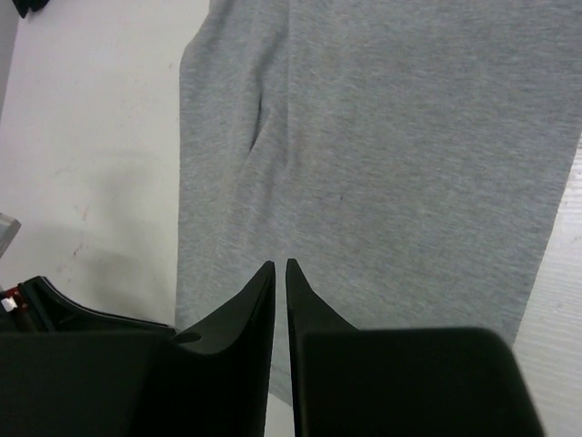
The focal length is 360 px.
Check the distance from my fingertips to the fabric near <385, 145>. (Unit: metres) Around 0.146m.
